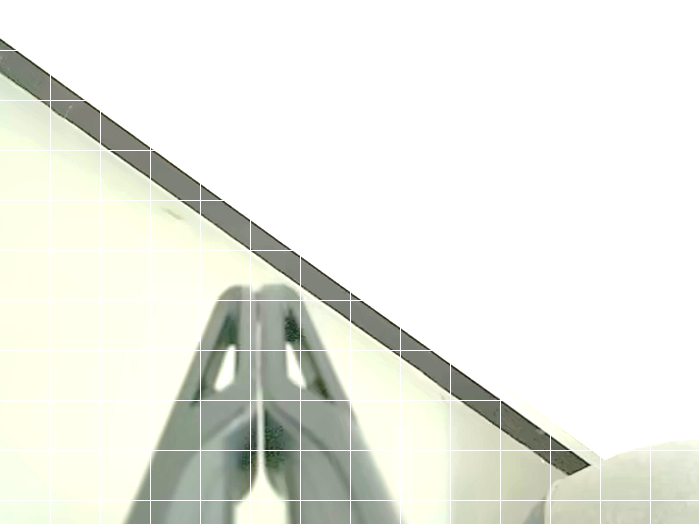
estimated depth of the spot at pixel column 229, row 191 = 802 millimetres
